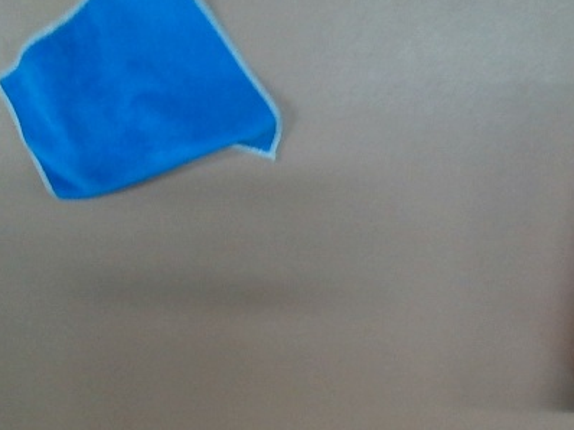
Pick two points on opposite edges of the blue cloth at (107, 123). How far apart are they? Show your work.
Actual size ≈ 22.6 cm
Edge pixels: (40, 170), (228, 40)
Size in pixels = sqrt((228 - 40)^2 + (170 - 40)^2) = 229 px
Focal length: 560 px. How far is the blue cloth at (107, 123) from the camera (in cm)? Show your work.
Depth = focal length * actual size / size in pixels = 560 * 22.6 / 229 = 55.3 cm
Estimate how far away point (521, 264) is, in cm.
55.7
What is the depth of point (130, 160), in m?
0.542
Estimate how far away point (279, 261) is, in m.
0.575
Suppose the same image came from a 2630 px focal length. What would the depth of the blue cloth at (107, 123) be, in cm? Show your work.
Depth = focal length * actual size / size in pixels = 2630 * 22.6 / 229 = 259.6 cm
